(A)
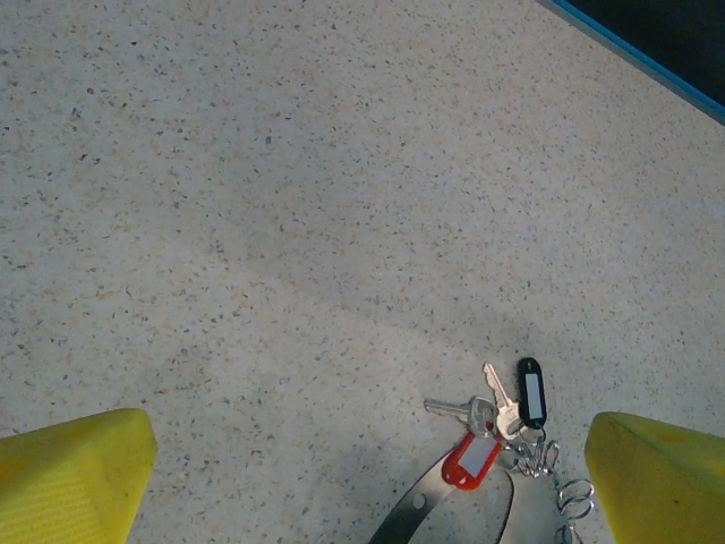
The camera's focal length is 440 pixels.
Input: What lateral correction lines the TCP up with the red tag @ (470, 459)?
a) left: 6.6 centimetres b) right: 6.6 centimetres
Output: b)
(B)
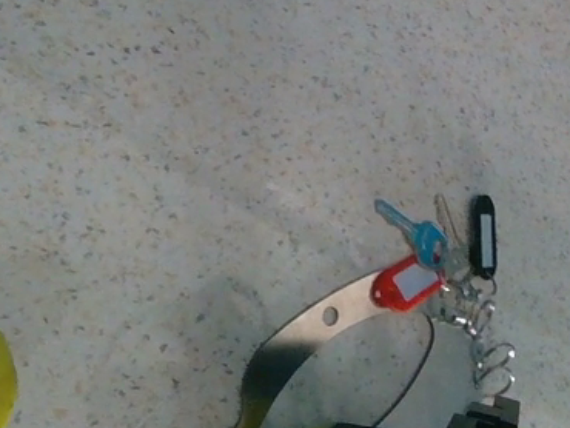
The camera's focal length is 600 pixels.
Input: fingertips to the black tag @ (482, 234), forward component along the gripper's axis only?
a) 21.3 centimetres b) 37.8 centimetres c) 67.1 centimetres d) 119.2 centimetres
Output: a)
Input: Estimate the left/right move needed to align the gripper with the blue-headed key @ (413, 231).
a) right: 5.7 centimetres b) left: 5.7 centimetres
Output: a)
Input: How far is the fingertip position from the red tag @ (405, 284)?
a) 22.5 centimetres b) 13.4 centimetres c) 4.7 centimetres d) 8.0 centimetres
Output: a)
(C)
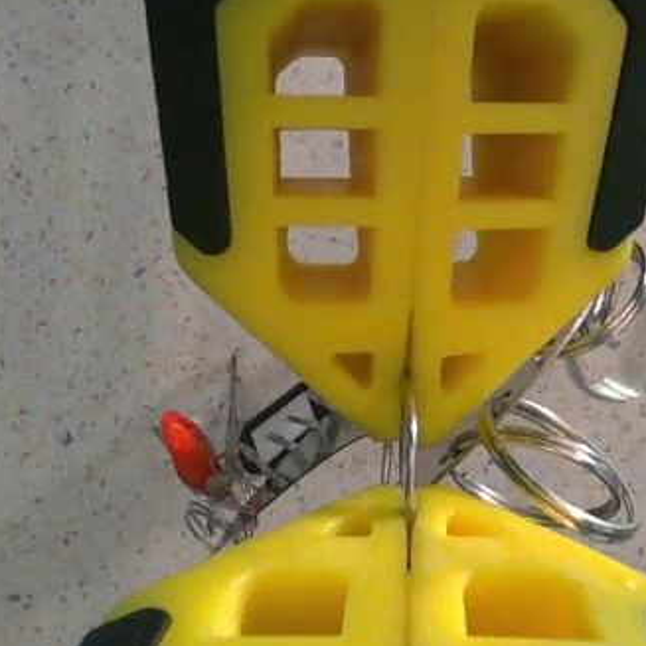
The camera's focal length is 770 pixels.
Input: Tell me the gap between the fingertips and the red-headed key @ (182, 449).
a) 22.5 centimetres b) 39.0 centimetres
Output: a)
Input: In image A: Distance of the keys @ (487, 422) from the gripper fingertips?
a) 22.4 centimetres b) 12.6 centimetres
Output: a)
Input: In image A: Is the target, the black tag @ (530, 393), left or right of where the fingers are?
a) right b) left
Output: a)
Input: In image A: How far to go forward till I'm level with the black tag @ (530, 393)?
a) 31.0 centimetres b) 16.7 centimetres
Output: b)
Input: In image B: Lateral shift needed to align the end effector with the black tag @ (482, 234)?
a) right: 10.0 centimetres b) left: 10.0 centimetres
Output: a)
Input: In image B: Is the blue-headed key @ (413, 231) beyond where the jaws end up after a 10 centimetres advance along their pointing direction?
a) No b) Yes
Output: b)
